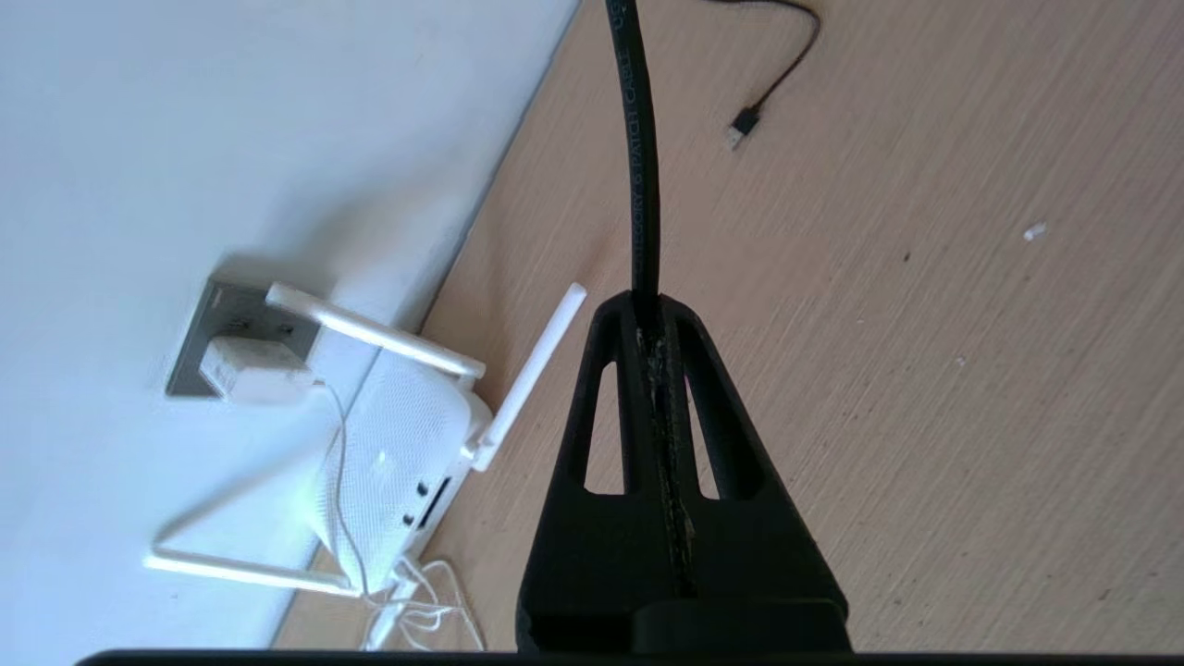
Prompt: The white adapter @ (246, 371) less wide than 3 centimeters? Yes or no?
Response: No.

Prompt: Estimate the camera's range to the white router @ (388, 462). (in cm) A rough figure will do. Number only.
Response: 48

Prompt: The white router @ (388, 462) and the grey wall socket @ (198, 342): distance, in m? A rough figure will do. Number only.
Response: 0.16

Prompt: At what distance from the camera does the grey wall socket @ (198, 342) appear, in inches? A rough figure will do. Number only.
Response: 15

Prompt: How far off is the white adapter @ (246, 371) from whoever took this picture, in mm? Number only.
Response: 386

